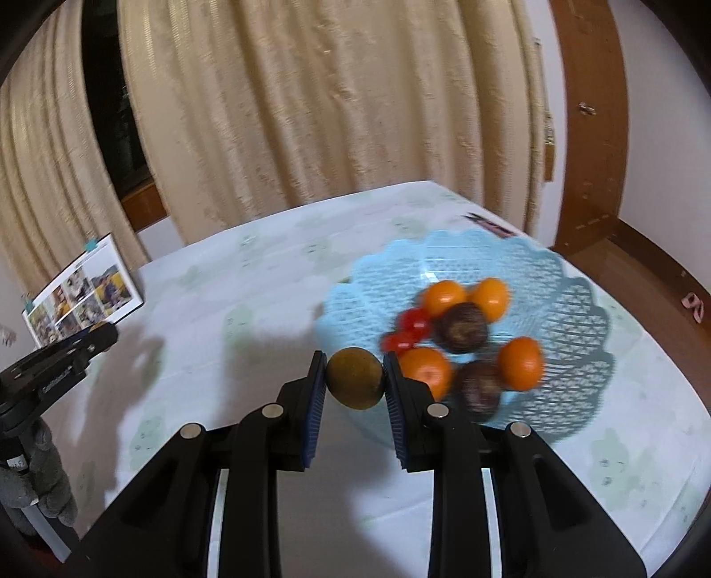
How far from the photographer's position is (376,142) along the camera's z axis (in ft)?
2.288

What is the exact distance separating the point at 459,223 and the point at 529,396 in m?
0.282

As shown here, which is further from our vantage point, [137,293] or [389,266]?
[137,293]

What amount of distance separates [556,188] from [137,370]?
1619mm

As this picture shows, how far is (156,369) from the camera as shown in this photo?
9.92 inches

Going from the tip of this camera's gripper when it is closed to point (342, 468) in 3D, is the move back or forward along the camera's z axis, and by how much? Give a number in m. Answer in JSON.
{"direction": "forward", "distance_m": 0.024}

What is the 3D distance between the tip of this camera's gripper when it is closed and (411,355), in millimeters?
58

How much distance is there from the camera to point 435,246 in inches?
9.94

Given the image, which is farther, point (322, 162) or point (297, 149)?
point (322, 162)

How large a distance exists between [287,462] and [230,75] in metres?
0.770

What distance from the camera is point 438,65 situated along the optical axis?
21.03 inches

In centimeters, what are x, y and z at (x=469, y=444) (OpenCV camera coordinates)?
(3.1, 4.0, 5.9)

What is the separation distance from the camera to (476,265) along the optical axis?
0.244m

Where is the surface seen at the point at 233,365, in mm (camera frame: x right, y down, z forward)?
(-115, 73, 242)

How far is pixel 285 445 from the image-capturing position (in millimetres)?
66

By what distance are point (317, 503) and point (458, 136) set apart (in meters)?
0.871

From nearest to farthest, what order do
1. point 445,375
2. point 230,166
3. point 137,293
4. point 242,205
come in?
point 445,375
point 137,293
point 230,166
point 242,205

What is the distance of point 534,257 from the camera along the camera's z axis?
0.207 metres

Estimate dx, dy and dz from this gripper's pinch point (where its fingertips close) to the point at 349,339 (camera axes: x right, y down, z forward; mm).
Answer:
(-3, -1, 70)

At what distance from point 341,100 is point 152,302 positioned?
579 millimetres

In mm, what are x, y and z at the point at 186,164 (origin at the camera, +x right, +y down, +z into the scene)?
(-425, -325, 555)

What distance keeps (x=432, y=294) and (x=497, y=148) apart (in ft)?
2.513

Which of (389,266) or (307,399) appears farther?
(389,266)

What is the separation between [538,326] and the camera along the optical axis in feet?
0.631

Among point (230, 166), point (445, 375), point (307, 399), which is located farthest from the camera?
point (230, 166)

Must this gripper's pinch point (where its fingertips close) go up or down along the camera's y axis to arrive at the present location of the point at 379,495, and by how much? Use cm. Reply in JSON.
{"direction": "down", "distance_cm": 9.1}

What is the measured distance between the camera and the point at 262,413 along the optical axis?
7.4 cm
